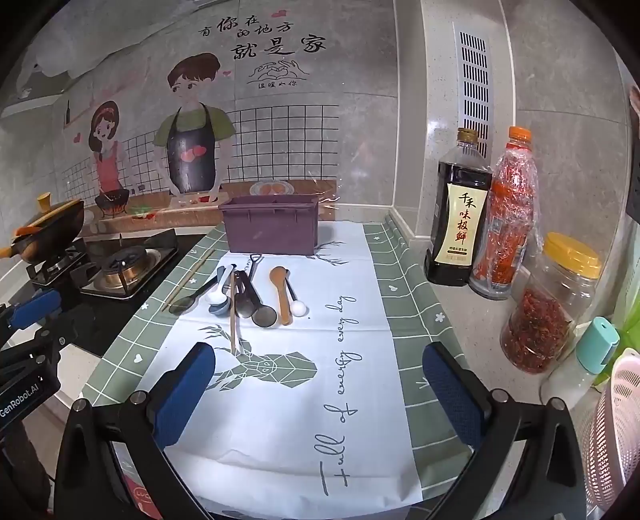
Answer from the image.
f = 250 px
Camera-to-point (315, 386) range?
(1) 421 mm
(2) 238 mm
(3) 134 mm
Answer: (2) 238 mm
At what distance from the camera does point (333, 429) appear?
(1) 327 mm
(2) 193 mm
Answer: (2) 193 mm
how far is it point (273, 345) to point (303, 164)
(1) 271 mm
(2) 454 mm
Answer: (2) 454 mm
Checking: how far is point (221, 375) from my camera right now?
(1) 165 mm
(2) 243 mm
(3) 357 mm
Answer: (2) 243 mm
